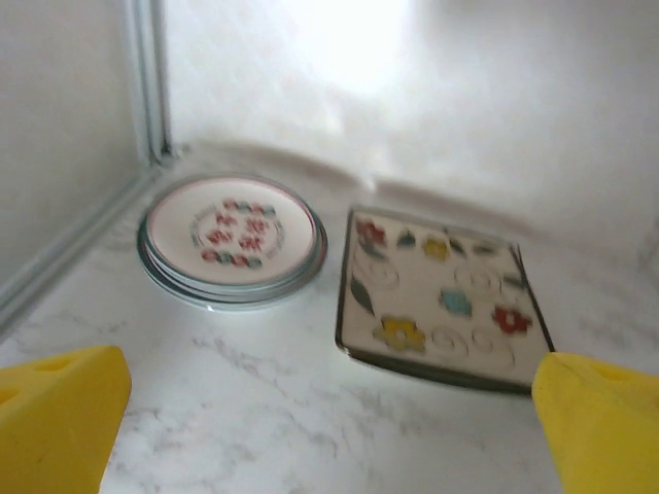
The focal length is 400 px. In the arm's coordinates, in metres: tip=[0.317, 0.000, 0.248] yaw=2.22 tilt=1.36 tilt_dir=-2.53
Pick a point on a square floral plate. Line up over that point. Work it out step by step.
Square floral plate: at (441, 302)
Spot straight below the gripper: below the picture
Error right in the picture ≈ 0.151 m
Error up in the picture ≈ 0.218 m
Picture right, in the arm's axes = (cos(yaw), sin(yaw)) = (cos(2.22), sin(2.22)) = (-0.605, 0.797)
Picture up, in the arm's axes = (-sin(yaw), cos(yaw)) = (-0.797, -0.605)
Move = error right × picture right + error up × picture up = 0.151 × (-0.605, 0.797) + 0.218 × (-0.797, -0.605) = (-0.265, -0.012) m
Target = tip + move = (0.317, 0.000) + (-0.265, -0.012) = (0.052, -0.012) m
Length of the move = √((-0.265)² + (-0.012)²) = 0.265 m
Lined up before the move (within 0.02 m)? 0.265 ≥ 0.02, so no
